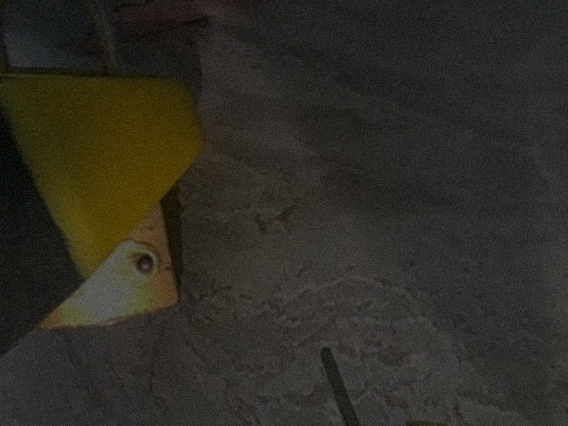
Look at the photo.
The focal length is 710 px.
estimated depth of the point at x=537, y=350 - 9.8 centimetres
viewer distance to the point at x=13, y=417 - 22.8 centimetres
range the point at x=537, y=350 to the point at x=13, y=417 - 18.0 centimetres
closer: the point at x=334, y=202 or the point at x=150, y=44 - The point at x=334, y=202
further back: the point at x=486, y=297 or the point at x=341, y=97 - The point at x=341, y=97
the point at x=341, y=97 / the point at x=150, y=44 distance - 7.6 centimetres
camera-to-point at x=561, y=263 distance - 9.7 centimetres
